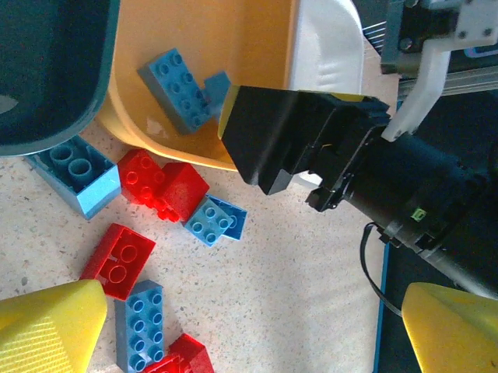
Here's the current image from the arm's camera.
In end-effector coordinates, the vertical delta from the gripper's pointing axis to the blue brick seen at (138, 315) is 12.3 cm down.
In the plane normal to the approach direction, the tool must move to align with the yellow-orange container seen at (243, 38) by 1.3 cm left and 6.7 cm up.
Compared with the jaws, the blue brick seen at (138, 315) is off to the left.
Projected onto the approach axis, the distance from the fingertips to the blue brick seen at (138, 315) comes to 9.4 cm.
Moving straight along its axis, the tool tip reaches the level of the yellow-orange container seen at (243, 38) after 28.2 cm.
